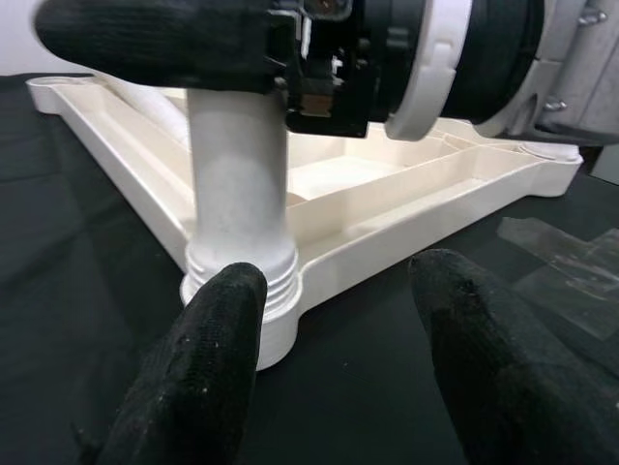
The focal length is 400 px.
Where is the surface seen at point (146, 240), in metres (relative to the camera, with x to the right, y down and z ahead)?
(-0.121, 0.006, 0.284)

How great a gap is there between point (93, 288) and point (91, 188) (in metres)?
0.14

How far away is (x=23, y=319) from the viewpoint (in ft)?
0.73

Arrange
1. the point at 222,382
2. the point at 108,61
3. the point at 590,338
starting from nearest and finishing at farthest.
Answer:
the point at 222,382, the point at 108,61, the point at 590,338

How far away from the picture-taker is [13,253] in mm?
269

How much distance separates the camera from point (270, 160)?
14.7 centimetres

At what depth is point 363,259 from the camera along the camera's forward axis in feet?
0.79

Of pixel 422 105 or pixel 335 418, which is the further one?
pixel 335 418

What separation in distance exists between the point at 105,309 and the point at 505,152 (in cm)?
37.5

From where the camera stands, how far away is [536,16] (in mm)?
100

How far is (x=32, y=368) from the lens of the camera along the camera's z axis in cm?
19.6

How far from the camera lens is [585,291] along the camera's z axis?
0.914ft

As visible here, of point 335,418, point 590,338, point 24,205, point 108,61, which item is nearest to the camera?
point 108,61

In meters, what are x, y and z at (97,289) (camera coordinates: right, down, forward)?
(-0.135, 0.036, 0.244)

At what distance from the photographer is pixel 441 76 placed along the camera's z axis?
10.8 cm

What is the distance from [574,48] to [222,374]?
0.12 m

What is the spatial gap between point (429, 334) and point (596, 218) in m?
0.38

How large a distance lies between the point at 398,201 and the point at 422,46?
242mm

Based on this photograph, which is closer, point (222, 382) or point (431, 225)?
point (222, 382)

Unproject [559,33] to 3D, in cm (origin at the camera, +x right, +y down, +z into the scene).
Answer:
(6.3, -5.1, 10.0)

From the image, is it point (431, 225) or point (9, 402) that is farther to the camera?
point (431, 225)

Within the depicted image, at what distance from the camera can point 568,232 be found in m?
0.34

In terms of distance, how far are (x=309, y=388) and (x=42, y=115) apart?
1.643 ft
